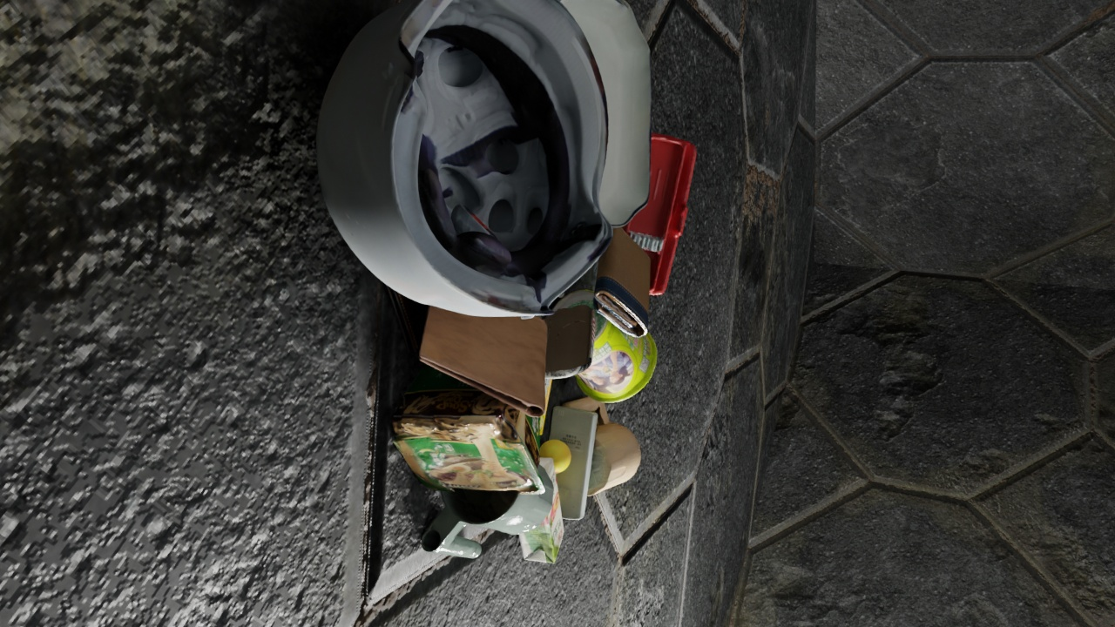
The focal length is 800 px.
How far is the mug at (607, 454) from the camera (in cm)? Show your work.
Opposite edges: (584, 397), (610, 489)
Actual size ≈ 12.4 cm
Size in the image = √((610 - 584)² + (489 - 397)²) = 96 px
Distance = focal length × actual size / size in the image = 800 × 12.4 / 96 = 103.3 cm
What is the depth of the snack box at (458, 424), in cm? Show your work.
Opposite edges: (392, 419), (543, 487)
Actual size ≈ 14.7 cm
Size in the image = √((543 - 392)² + (487 - 419)²) = 166 px
Distance = focal length × actual size / size in the image = 800 × 14.7 / 166 = 70.8 cm
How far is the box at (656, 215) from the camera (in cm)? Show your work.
Opposite edges: (691, 143), (649, 293)
Actual size ≈ 19.5 cm
Size in the image = √((691 - 649)² + (293 - 143)²) = 156 px
Distance = focal length × actual size / size in the image = 800 × 19.5 / 156 = 100.0 cm
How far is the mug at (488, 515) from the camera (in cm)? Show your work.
Opposite edges: (423, 534), (555, 492)
Actual size ≈ 13.6 cm
Size in the image = √((555 - 423)² + (534 - 492)²) = 139 px
Distance = focal length × actual size / size in the image = 800 × 13.6 / 139 = 78.3 cm
